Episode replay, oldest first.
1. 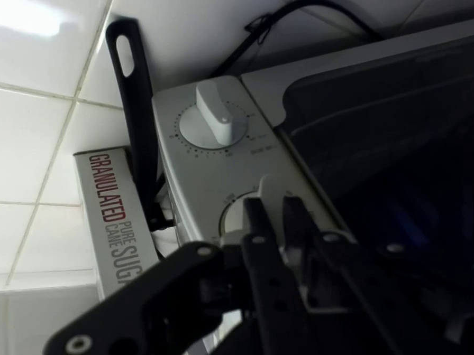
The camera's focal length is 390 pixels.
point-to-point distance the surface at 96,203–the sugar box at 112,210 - 0.012 meters
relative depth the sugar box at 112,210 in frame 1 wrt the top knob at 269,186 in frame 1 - 0.079 meters
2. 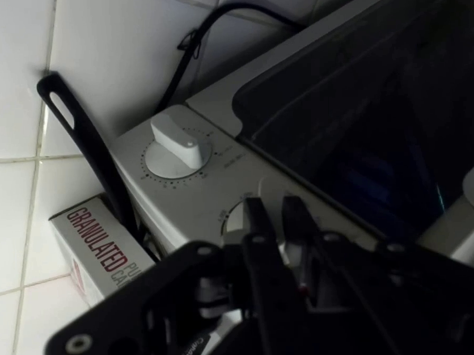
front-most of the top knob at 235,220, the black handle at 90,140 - the top knob
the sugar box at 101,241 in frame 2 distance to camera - 0.258 meters
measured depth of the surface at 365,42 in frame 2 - 0.321 meters
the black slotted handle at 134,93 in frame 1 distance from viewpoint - 0.252 meters
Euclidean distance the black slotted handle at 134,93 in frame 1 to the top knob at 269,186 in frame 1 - 0.122 meters
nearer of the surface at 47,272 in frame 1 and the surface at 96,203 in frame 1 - the surface at 96,203 in frame 1
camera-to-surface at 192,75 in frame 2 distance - 0.290 meters
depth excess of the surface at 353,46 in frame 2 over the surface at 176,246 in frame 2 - 0.110 meters
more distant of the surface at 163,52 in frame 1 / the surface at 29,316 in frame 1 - the surface at 29,316 in frame 1
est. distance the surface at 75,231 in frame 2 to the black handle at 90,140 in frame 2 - 0.069 meters
